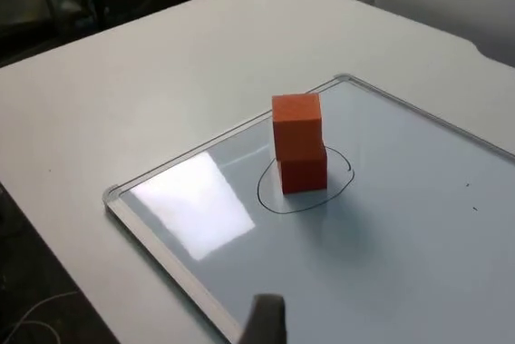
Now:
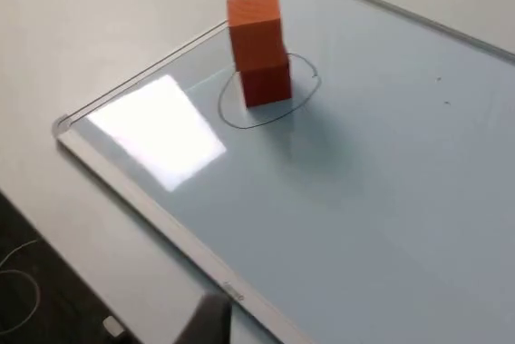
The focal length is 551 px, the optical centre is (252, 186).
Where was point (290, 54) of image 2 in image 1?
[327, 149]
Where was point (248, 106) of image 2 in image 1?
[285, 193]
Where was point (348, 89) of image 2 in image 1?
[379, 185]
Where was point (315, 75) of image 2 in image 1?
[349, 170]
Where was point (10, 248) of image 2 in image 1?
[37, 299]
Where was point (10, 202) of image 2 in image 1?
[58, 262]
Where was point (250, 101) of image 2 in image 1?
[287, 188]
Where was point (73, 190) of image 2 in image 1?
[116, 256]
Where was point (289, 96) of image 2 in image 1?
[324, 187]
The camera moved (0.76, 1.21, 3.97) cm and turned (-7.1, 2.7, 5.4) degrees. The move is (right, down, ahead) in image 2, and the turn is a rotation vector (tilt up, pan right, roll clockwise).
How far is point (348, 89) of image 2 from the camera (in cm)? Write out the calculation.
In image 1: (379, 185)
Lens distortion: small
Without the rotation = (379, 185) rotated by (7.1, -2.7, -5.4) degrees = (349, 106)
Parallax in y = 106 - 89 = 17 px
Pixels from centre = 106 - 186 = -80 px
Depth = (focal length · move down - pixels from centre · move ahead) / parallax = (551 · 1.21 - (-80) · 3.97) / 17 = (666.71 - (-317.6)) / 17 = 984.31 / 17 = 57.9 cm
